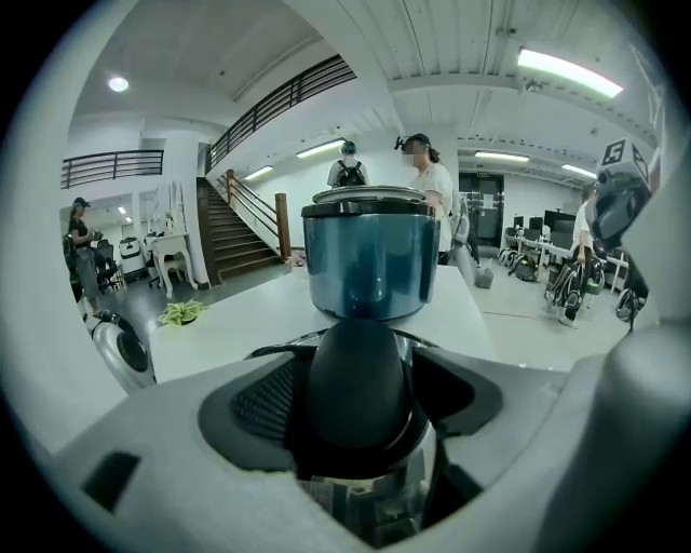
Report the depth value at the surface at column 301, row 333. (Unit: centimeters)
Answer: 25.1cm
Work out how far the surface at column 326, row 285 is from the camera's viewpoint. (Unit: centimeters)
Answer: 25.5cm
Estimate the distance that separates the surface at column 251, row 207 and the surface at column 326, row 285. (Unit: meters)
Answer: 4.135m
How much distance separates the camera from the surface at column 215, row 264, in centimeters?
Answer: 181.0cm
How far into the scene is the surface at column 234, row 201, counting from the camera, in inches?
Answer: 138.1in
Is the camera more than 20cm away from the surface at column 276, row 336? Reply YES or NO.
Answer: YES
